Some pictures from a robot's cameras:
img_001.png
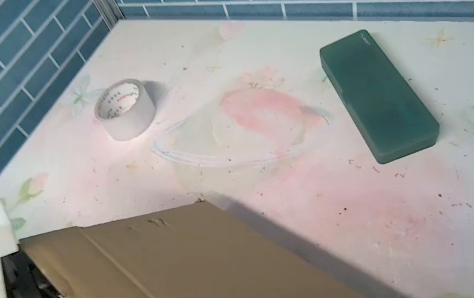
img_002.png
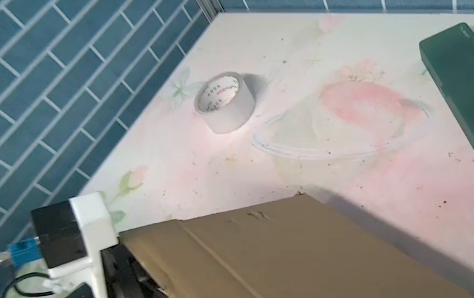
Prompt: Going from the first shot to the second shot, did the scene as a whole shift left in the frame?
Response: no

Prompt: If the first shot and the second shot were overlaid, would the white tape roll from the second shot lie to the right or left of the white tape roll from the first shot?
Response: right

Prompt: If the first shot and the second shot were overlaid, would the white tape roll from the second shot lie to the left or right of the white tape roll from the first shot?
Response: right

